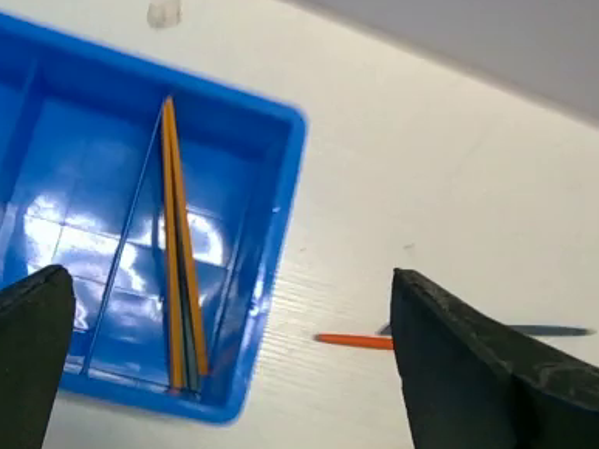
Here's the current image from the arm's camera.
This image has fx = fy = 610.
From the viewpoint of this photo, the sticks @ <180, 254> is 40.2 cm away.
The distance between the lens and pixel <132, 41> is 44.1 cm.
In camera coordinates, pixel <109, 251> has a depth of 41.0 cm.
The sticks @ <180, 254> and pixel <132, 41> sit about 16.7 cm from each other.
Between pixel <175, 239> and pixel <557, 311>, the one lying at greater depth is pixel <557, 311>.
